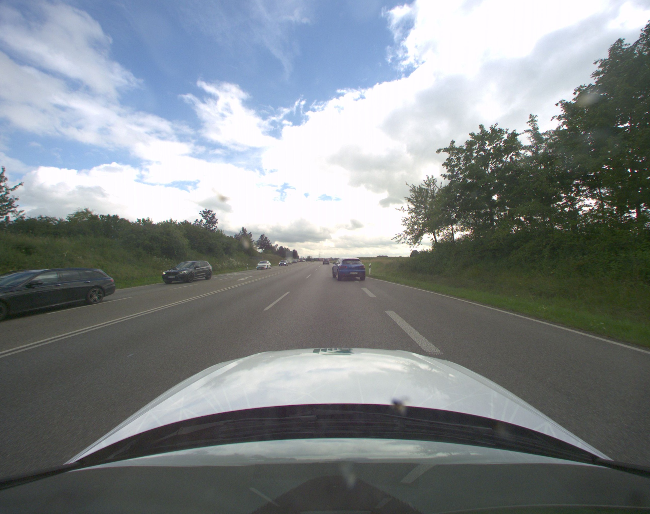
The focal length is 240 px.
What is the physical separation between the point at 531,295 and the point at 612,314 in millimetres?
2650

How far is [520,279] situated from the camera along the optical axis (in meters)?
11.4

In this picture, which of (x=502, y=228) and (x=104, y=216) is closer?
(x=502, y=228)

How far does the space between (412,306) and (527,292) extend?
251 inches

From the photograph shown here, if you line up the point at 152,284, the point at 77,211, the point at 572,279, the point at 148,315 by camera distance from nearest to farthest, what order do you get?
1. the point at 148,315
2. the point at 572,279
3. the point at 152,284
4. the point at 77,211

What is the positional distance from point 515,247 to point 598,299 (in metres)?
6.47

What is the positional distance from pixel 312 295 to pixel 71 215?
32199 mm

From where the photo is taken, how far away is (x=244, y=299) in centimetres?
972

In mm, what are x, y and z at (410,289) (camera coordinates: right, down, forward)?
(3791, 1591, 11444)

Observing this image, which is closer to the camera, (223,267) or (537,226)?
(537,226)

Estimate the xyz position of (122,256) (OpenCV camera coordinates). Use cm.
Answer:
(-1930, 12, 2262)

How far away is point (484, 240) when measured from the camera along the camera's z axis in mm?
14553

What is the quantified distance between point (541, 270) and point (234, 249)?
4732 cm

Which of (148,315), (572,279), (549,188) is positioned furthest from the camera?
(549,188)

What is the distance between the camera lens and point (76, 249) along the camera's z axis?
19.6m

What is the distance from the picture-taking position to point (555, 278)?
33.0 feet

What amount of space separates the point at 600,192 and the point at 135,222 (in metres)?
38.3

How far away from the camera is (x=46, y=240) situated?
18.7 metres

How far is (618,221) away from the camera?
10695 mm

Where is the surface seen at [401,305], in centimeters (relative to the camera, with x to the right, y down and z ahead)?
(223, 152, 754)

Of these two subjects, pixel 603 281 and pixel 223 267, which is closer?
pixel 603 281

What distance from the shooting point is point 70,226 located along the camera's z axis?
2461 cm

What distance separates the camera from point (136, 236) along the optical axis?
25.5 meters
